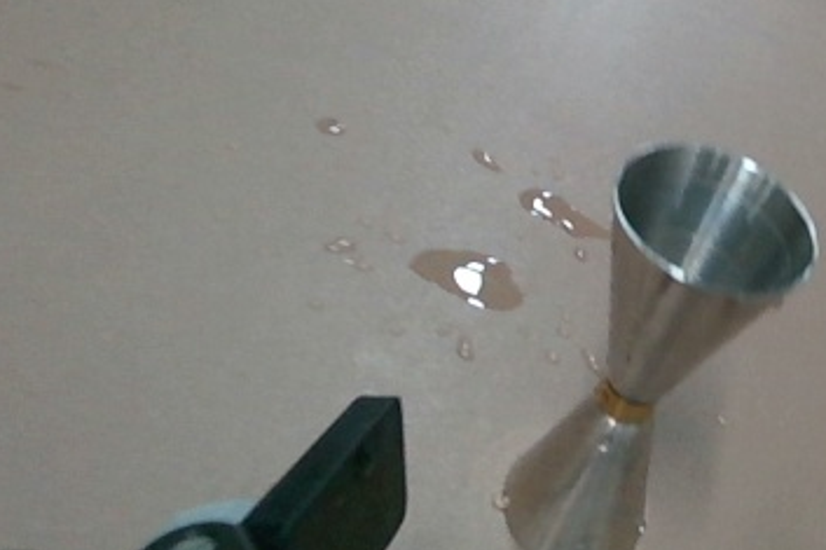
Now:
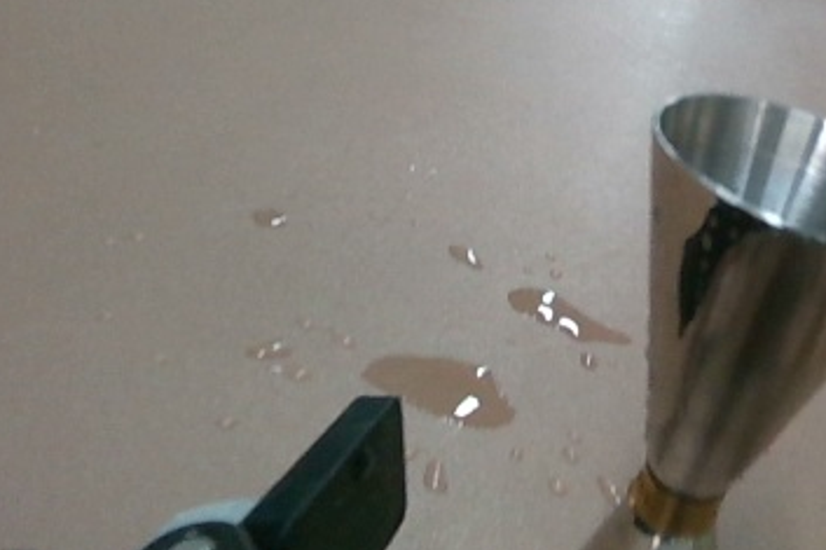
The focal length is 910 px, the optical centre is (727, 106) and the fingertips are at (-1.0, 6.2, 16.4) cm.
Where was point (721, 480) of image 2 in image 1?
[658, 393]
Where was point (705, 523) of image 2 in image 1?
[645, 415]
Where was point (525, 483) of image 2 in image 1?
[529, 353]
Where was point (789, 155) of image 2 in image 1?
[716, 182]
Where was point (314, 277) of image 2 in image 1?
[366, 181]
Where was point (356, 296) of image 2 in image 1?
[400, 197]
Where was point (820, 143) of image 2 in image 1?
[738, 177]
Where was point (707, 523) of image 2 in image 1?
[647, 415]
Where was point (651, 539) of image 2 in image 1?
[609, 420]
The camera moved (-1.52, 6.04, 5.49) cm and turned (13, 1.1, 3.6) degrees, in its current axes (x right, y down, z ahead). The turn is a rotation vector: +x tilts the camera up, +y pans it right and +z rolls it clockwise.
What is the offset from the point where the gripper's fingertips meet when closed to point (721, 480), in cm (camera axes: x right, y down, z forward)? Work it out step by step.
In image 1: (658, 393)
Lens distortion: small
Without the rotation = (658, 393) rotated by (-13, -1.1, -3.6) degrees = (659, 648)
Parallax in y = 648 - 480 = 168 px
Pixels from centre = 648 - 106 = 542 px
Depth = (focal length × move down - pixels from centre × move ahead) / parallax = (910 × 6.04 - 542 × 5.49) / 168 = (5496.4 - 2975.58) / 168 = 2520.82 / 168 = 15.0 cm
Right of the camera = (x - centre x) × depth / focal length = (721 - 727) × 15.0 / 910 = -0.1 cm
Down from the camera = (y - centre y) × depth / focal length = (480 - 106) × 15.0 / 910 = 6.2 cm
From the fingertips = (right, down, depth) - fingertips = (-0.1, 6.2, 15.0) - (-1.0, 6.2, 16.4) = (0.9, 0.0, -1.4) cm
Between the fingers? yes
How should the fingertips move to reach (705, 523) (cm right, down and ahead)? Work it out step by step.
In image 1: (645, 415)
Lens distortion: small
Without the rotation = (645, 415) rotated by (-13, -1.1, -3.6) degrees = (646, 676)
Parallax in y = 676 - 523 = 153 px
Pixels from centre = 676 - 106 = 570 px
Depth = (focal length × move down - pixels from centre × move ahead) / parallax = (910 × 6.04 - 570 × 5.49) / 153 = (5496.4 - 3129.3) / 153 = 2367.1 / 153 = 15.5 cm
Right of the camera = (x - centre x) × depth / focal length = (705 - 727) × 15.5 / 910 = -0.4 cm
Down from the camera = (y - centre y) × depth / focal length = (523 - 106) × 15.5 / 910 = 7.1 cm
From the fingertips = (right, down, depth) - fingertips = (-0.4, 7.1, 15.5) - (-1.0, 6.2, 16.4) = (0.6, 0.9, -0.9) cm
Between the fingers? yes
